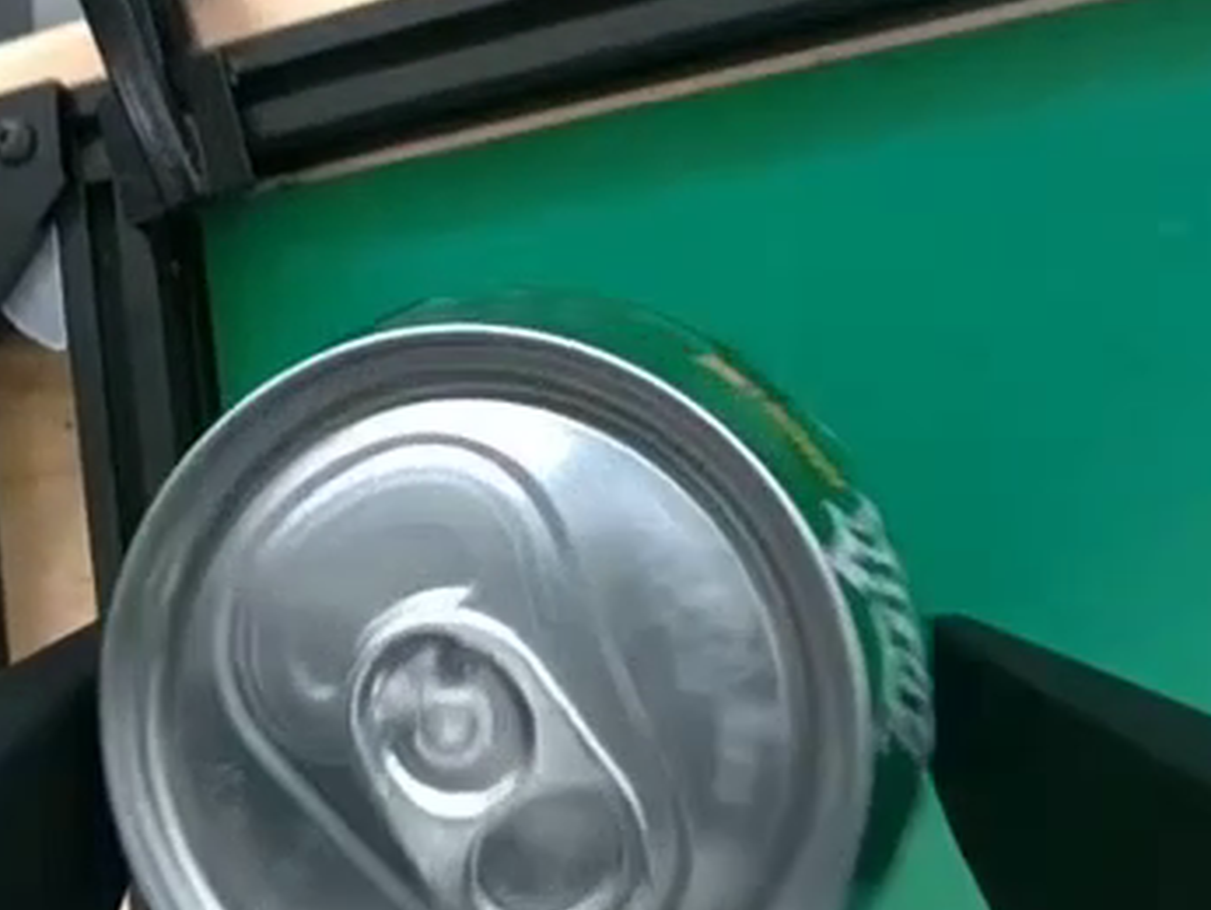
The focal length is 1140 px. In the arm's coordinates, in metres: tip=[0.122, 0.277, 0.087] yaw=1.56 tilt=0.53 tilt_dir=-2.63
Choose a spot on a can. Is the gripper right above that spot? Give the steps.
Can: pixel (519, 726)
Spot straight below the gripper: (545, 659)
Gap right in the image ≈ 0.005 m (measured parallel to the ground, though from here the point appears left of the landing spot)
Gap up in the image ≈ -0.002 m
Image right, in the arm's axes = (cos(yaw), sin(yaw)) = (cos(1.56), sin(1.56)) = (0.011, 1.000)
Image up, in the arm's axes = (-sin(yaw), cos(yaw)) = (-1.000, 0.011)
Move = gap right × image right + gap up × image up = 0.005 × (0.011, 1.000) + (-0.002) × (-1.000, 0.011) = (0.002, 0.005) m
Goal = tip + move = (0.122, 0.277) + (0.002, 0.005) = (0.124, 0.282) m
Length of the move = √(0.002² + 0.005²) = 0.005 m
Lined up (within 0.02 m)? 0.005 < 0.02, so yes
